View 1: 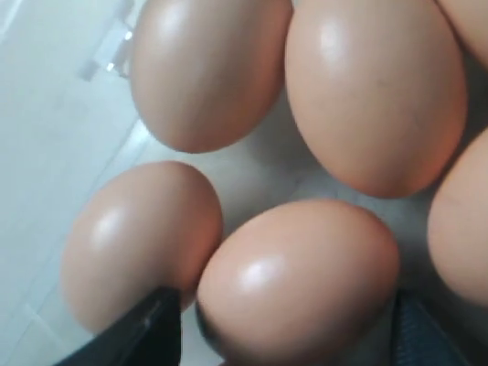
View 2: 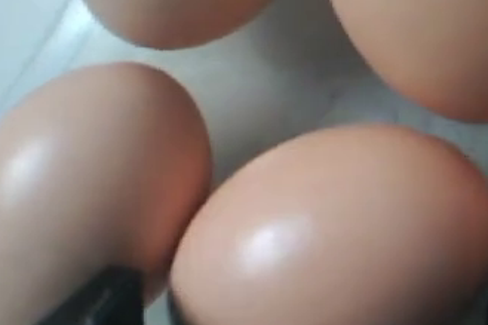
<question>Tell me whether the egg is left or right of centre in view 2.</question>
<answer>Left.</answer>
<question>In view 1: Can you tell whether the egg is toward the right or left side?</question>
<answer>Left.</answer>
